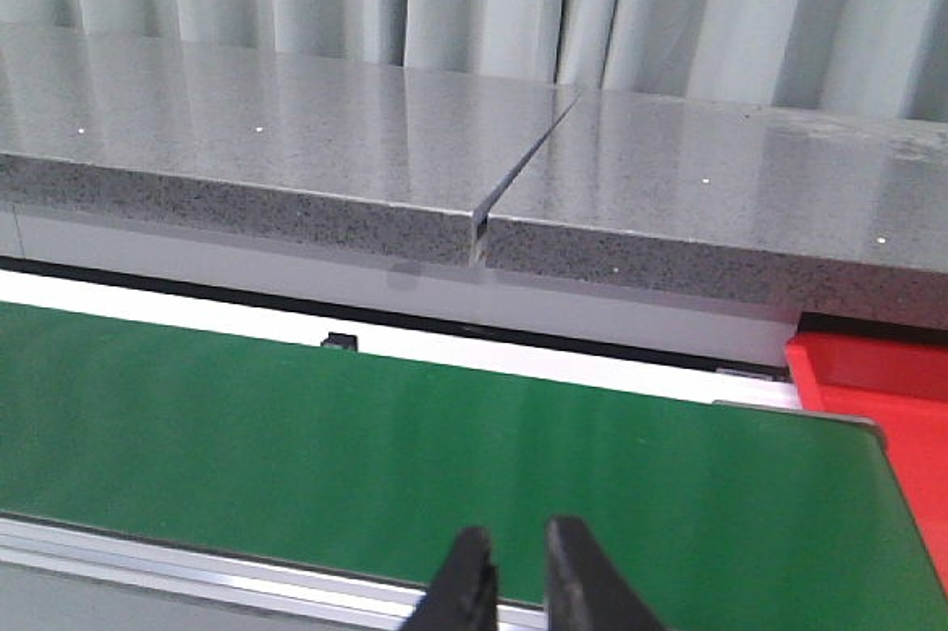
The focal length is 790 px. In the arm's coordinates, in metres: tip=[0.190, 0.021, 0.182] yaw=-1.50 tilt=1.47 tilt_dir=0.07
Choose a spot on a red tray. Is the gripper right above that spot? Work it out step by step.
Red tray: pixel (924, 450)
Where the gripper would land: below the image
Error right in the image ≈ 0.254 m
Error up in the image ≈ 0.326 m
Image right, in the arm's axes = (cos(yaw), sin(yaw)) = (cos(-1.50), sin(-1.50)) = (0.071, -0.997)
Image up, in the arm's axes = (-sin(yaw), cos(yaw)) = (0.997, 0.071)
Move = error right * image right + error up * image up = 0.254 * (0.071, -0.997) + 0.326 * (0.997, 0.071) = (0.343, -0.230) m
Target = tip + move = (0.190, 0.021) + (0.343, -0.230) = (0.533, -0.209) m
Length of the move = sqrt(0.343^2 + (-0.230)^2) = 0.413 m
Lined up (within 0.02 m)? 0.413 >= 0.02, so no
